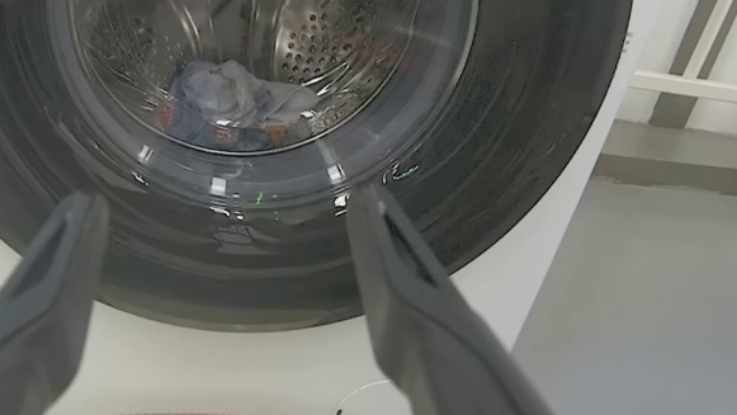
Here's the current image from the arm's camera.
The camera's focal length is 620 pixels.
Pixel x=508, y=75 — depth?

430 mm

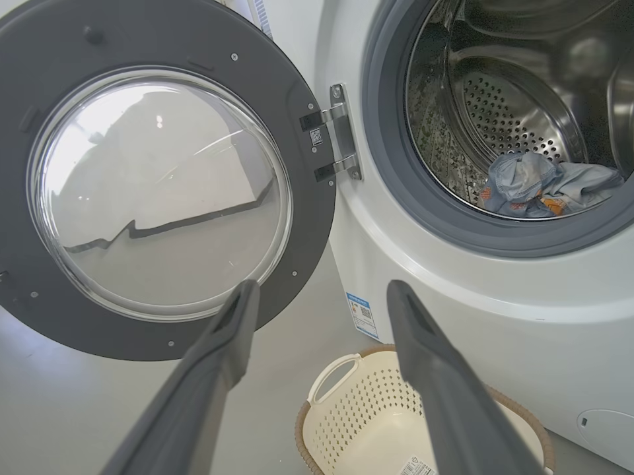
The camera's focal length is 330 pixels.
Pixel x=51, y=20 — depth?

276 mm

